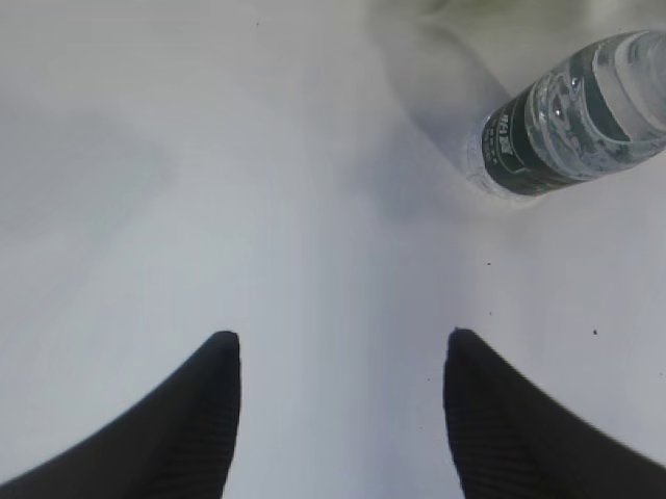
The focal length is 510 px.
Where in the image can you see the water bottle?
(572, 125)

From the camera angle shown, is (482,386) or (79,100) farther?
(79,100)

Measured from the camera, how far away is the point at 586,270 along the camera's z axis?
34.5 cm

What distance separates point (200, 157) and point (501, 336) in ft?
0.73

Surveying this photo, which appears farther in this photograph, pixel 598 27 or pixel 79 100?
pixel 598 27

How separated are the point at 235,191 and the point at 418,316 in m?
0.14

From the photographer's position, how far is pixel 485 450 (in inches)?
3.63

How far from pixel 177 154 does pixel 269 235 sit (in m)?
0.07

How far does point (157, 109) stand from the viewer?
317 mm

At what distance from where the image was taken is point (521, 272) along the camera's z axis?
33.9cm

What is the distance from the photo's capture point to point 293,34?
330 millimetres

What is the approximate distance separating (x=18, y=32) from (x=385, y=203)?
0.805 ft

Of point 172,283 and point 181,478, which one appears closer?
point 181,478

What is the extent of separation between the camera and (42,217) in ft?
1.00

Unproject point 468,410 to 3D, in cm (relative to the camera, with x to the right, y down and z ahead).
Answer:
(2.6, 3.5, 10.1)

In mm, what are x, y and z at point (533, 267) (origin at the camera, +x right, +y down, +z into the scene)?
(132, 23, 340)

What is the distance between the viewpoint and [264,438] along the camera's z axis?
0.31m

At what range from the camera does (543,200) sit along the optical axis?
0.34 m
